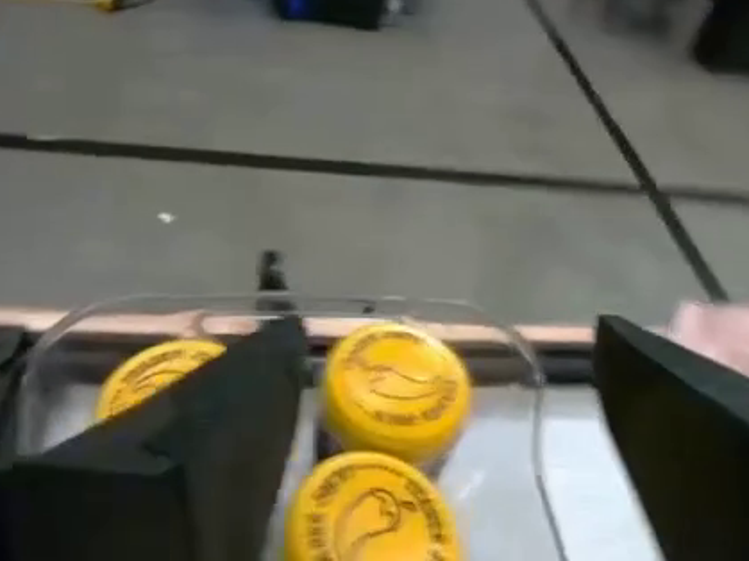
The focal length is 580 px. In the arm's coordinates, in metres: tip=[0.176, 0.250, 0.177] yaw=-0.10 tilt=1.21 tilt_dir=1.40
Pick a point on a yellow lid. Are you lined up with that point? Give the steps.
Yellow lid: pixel (369, 515)
Where the gripper would land if lowered vertically: (388, 524)
Gap right in the picture: about -0.006 m
Gap up in the picture: about 0.002 m
Picture right, in the arm's axes = (cos(yaw), sin(yaw)) = (cos(-0.10), sin(-0.10)) = (0.995, -0.100)
Picture up, in the arm's axes = (-sin(yaw), cos(yaw)) = (0.100, 0.995)
Move = gap right * picture right + gap up * picture up = -0.006 * (0.995, -0.100) + 0.002 * (0.100, 0.995) = (-0.006, 0.003) m
Target = tip + move = (0.176, 0.250) + (-0.006, 0.003) = (0.170, 0.253) m
Distance to move = sqrt((-0.006)^2 + 0.003^2) = 0.007 m
Lined up (within 0.02 m)? 0.007 < 0.02, so yes
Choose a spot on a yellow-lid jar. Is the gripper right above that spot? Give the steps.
Yellow-lid jar: pixel (395, 381)
Where the gripper would land if lowered vertically: (388, 524)
Gap right in the picture: about 0.001 m
Gap up in the picture: about 0.047 m
Picture right, in the arm's axes = (cos(yaw), sin(yaw)) = (cos(-0.10), sin(-0.10)) = (0.995, -0.100)
Picture up, in the arm's axes = (-sin(yaw), cos(yaw)) = (0.100, 0.995)
Move = gap right * picture right + gap up * picture up = 0.001 * (0.995, -0.100) + 0.047 * (0.100, 0.995) = (0.006, 0.047) m
Target = tip + move = (0.176, 0.250) + (0.006, 0.047) = (0.182, 0.297) m
Distance to move = sqrt(0.006^2 + 0.047^2) = 0.047 m
Lined up (within 0.02 m)? 0.047 >= 0.02, so no
